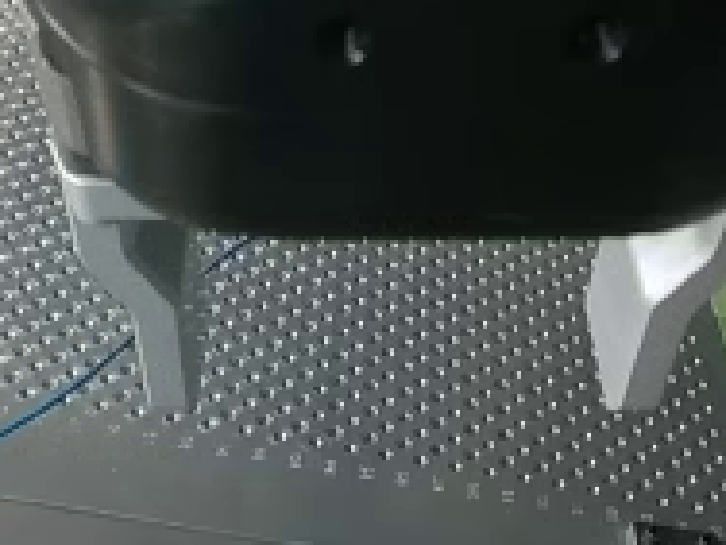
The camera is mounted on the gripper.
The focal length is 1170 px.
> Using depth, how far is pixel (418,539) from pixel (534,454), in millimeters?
about 100 mm
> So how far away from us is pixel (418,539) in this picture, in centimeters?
about 61.0 cm
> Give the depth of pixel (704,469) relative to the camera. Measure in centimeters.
about 69.1 cm
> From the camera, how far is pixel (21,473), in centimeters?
about 58.6 cm
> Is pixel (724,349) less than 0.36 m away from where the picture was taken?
no
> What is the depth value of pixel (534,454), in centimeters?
about 67.2 cm
